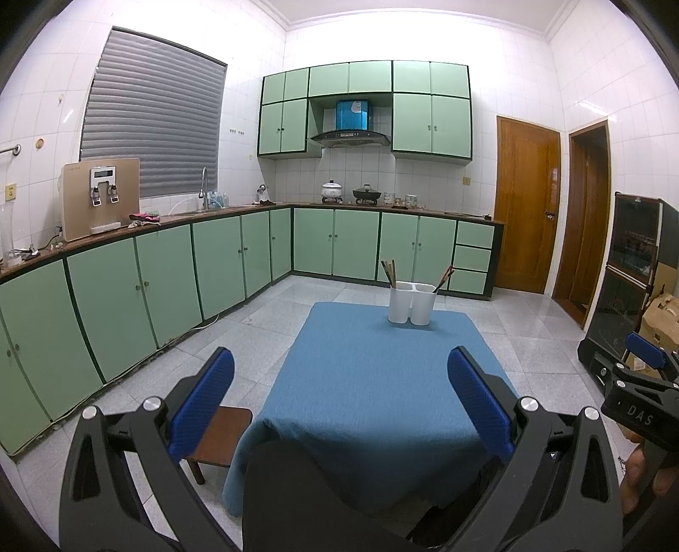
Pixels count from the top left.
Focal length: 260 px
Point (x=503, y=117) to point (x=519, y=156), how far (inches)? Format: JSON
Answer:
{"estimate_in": 19.4}
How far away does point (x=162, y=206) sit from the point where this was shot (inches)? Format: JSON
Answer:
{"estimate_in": 65.0}
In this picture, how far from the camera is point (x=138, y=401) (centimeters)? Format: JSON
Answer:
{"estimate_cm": 88.5}
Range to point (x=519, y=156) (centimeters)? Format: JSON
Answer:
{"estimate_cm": 220.8}
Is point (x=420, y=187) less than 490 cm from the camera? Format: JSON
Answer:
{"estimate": true}
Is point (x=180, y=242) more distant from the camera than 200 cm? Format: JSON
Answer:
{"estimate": false}
